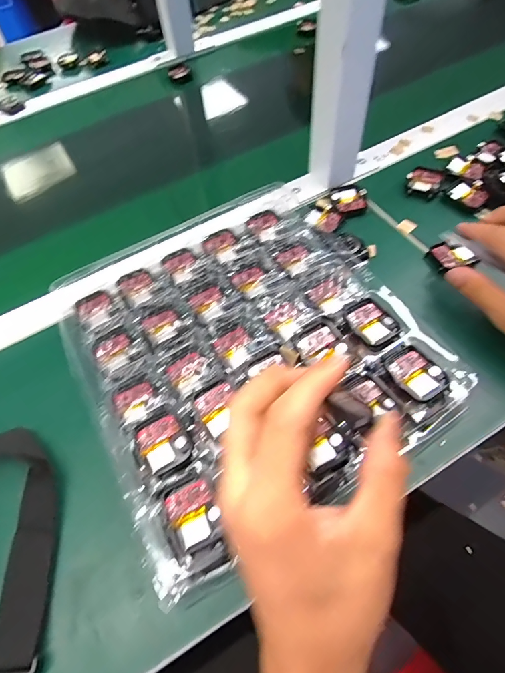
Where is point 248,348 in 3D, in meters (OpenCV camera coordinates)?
(-0.003, 0.010, 0.340)

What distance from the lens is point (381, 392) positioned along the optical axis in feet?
1.003

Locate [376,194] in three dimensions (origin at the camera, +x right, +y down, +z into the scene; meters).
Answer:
(0.145, -0.167, 0.454)

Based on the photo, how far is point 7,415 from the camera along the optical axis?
37.4 centimetres

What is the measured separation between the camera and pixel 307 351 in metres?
0.320

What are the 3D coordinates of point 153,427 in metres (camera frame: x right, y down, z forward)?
(-0.076, 0.070, 0.299)

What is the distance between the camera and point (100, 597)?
277 mm

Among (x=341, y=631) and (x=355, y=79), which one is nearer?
(x=341, y=631)

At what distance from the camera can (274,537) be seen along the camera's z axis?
6.64 inches

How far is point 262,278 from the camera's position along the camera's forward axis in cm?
38.0

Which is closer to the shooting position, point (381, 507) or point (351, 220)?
point (381, 507)

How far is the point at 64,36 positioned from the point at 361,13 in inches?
33.24

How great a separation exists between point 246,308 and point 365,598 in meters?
0.232

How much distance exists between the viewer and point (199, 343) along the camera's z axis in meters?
0.340

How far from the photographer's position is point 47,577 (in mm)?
278

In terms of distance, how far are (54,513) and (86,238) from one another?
0.890 meters

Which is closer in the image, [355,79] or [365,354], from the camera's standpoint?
[365,354]

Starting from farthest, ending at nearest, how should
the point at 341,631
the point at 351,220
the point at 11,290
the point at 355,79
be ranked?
the point at 11,290
the point at 351,220
the point at 355,79
the point at 341,631

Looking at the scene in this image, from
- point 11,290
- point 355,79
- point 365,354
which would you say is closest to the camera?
point 365,354

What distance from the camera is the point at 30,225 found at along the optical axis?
989mm

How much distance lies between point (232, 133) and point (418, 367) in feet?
2.618

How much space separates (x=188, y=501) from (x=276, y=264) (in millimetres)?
230

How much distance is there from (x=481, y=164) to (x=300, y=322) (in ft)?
1.077
